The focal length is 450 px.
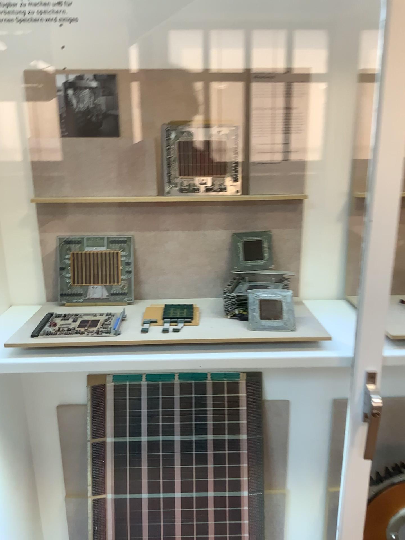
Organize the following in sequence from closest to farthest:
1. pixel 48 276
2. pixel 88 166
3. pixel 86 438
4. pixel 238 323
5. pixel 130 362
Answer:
pixel 130 362 < pixel 238 323 < pixel 88 166 < pixel 48 276 < pixel 86 438

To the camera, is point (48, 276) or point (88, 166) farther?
point (48, 276)

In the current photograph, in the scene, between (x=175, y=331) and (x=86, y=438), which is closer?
(x=175, y=331)

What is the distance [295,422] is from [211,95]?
100cm

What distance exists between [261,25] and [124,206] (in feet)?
1.87

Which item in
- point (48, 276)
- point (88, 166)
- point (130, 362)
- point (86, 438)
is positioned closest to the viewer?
point (130, 362)

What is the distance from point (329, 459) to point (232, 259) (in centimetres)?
77

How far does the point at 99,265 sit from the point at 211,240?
311mm

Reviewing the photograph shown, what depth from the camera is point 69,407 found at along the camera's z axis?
139 centimetres

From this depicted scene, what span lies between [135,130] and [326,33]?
0.53m

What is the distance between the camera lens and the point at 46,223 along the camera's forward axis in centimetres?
120

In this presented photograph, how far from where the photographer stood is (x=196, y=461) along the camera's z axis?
1349 millimetres

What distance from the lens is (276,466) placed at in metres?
1.44

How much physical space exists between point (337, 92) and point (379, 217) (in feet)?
1.55

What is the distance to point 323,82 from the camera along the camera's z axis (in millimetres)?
1140

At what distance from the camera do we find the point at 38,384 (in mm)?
1370

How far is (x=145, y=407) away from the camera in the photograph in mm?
1355

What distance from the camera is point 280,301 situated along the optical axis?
1065mm

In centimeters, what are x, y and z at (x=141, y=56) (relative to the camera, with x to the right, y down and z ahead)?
(-15, -52, 113)

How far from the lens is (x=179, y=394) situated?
53.3 inches

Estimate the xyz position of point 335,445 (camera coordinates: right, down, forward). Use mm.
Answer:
(430, 583, 1445)

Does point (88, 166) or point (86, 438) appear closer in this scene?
point (88, 166)

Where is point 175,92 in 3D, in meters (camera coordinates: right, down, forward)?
(-0.07, -0.44, 1.15)
